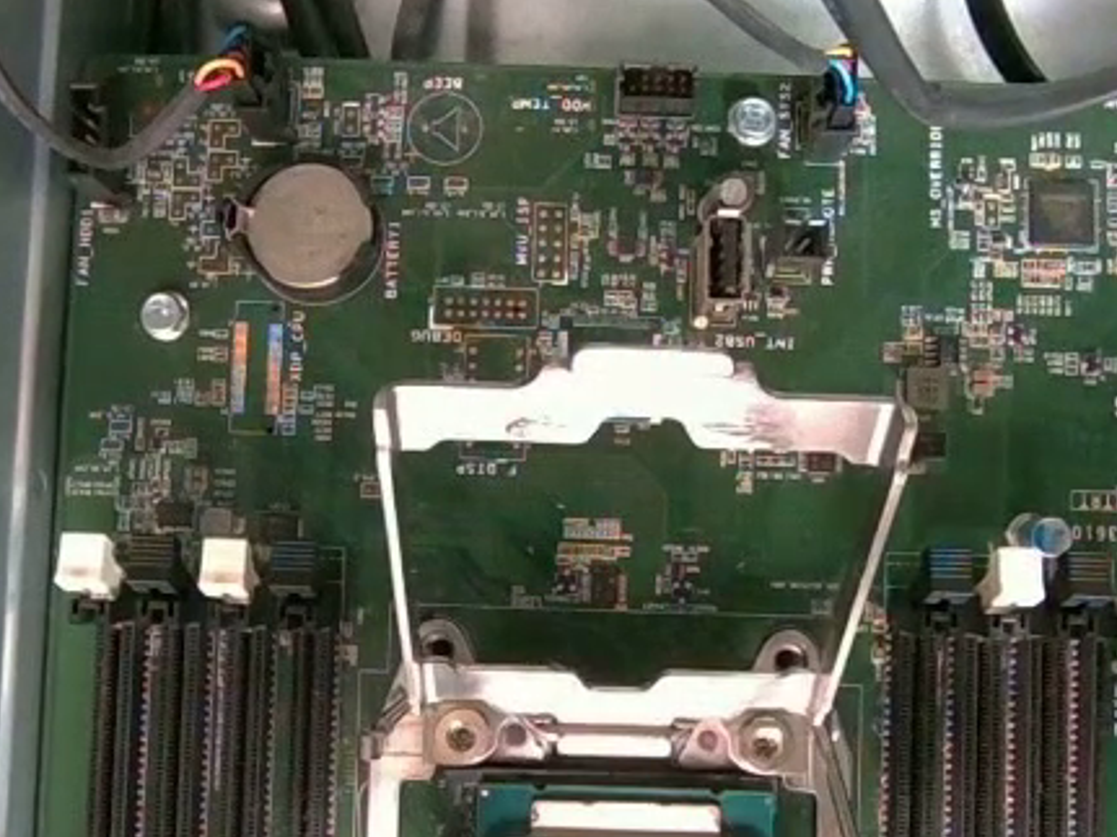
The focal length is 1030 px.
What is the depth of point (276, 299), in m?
0.167
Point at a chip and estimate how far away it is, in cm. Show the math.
Location: (1061, 203)
Edge pixels: (1062, 177), (1062, 247)
Size in the image = 247 − 177 = 70 px
True size ≈ 1.2 cm
Distance from the camera = focal length × true size / size in the image = 1030 × 1.2 / 70 = 17.7 cm
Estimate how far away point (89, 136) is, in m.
0.160
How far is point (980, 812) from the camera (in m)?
0.160
